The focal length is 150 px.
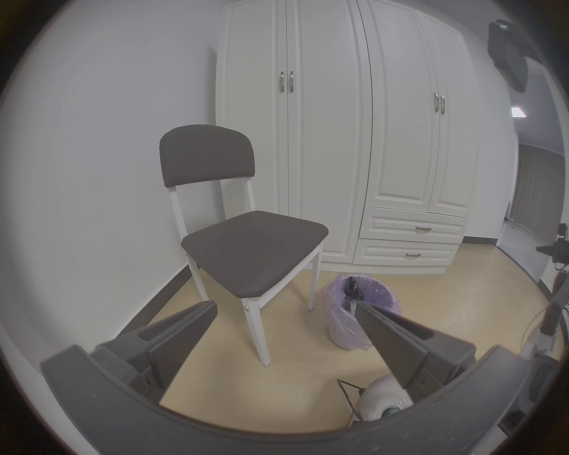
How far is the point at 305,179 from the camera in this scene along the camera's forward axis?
743 mm

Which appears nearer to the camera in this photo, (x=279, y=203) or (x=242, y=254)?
(x=242, y=254)

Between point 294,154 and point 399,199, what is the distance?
590 millimetres

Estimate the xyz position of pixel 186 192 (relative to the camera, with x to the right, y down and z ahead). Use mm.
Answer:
(-589, -220, 827)

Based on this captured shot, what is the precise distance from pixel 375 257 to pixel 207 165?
38.75 inches

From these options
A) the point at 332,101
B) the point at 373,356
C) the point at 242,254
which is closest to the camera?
the point at 242,254

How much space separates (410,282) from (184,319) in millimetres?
1167

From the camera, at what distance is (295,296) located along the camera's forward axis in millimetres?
777

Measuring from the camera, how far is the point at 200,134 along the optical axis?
1.440 ft

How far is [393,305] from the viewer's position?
0.412 m

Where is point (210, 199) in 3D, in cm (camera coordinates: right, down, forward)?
(-52.7, -20.4, 102.9)

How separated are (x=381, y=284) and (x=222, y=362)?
0.676m

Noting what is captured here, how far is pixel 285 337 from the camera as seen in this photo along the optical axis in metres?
0.562

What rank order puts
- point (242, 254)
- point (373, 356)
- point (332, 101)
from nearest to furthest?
point (242, 254), point (373, 356), point (332, 101)

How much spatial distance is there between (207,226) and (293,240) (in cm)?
83.8

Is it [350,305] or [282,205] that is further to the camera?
[282,205]

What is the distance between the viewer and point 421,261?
30.90 inches

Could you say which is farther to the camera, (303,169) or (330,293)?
(303,169)

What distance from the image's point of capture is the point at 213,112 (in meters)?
0.900

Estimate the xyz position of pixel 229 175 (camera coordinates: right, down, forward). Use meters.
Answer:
(-0.214, -0.209, 0.571)

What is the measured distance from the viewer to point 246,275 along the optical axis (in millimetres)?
297

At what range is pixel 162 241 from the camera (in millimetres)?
679

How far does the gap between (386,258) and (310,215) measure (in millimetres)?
555
